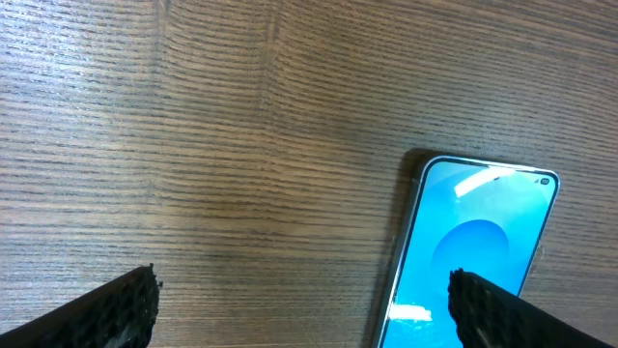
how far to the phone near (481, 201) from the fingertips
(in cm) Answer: 9.0 cm
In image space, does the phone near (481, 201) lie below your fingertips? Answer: no
